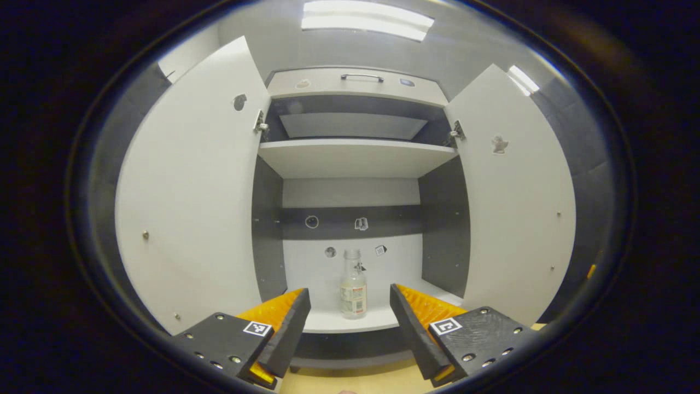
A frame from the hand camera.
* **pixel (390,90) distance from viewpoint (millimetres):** 395
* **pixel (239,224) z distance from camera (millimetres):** 274
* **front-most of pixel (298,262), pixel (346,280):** pixel (346,280)
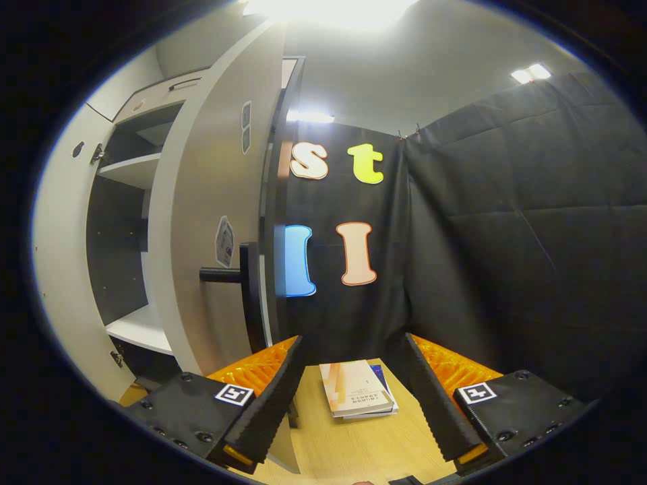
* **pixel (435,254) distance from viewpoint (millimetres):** 821
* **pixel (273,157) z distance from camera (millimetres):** 311
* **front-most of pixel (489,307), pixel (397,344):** pixel (489,307)
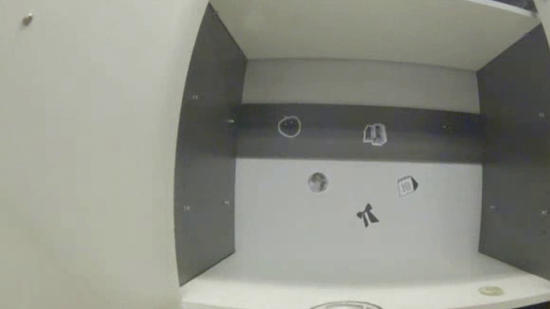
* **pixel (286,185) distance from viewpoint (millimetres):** 546
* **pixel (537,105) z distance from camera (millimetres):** 315
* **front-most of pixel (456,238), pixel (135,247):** pixel (135,247)
